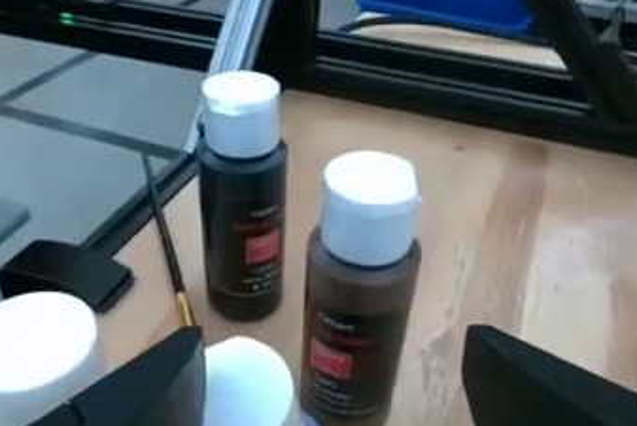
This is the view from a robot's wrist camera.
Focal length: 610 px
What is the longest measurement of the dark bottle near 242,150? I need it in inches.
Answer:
3.9 in
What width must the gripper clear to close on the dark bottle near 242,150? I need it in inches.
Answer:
1.2 in
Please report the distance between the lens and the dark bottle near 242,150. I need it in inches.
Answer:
8.4 in
